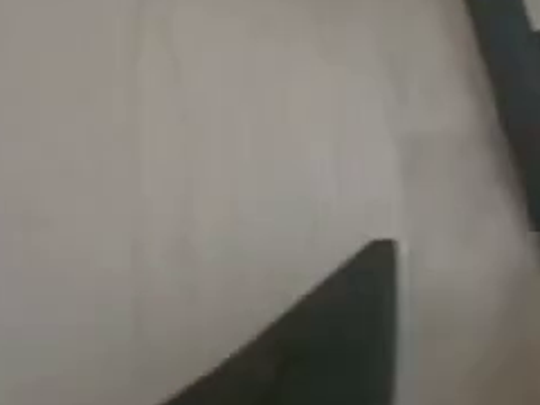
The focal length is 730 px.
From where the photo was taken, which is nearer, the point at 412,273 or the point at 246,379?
the point at 246,379

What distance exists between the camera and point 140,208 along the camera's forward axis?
0.131m

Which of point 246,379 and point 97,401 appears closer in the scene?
point 246,379

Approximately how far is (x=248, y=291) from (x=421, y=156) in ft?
0.123

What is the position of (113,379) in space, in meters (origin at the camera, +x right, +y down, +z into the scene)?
(-0.024, 0.029, 0.127)

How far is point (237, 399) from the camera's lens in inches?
2.50

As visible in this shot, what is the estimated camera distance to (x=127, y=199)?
0.433ft

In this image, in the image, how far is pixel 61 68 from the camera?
13.8 centimetres

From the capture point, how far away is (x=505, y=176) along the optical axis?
123 mm

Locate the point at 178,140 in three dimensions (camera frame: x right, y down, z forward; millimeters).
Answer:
(-15, -11, 133)

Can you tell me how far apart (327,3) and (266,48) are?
14 mm

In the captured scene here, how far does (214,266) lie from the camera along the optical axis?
0.419ft

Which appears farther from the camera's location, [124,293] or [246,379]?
[124,293]

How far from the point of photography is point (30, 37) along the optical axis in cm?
14.0

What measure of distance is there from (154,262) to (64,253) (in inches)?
0.60

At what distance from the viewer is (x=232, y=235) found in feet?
0.420

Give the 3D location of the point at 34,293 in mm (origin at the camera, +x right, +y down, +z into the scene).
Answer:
(-38, 15, 131)

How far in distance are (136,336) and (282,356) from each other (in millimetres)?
62

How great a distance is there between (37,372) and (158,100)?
49mm

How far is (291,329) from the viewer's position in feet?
0.251
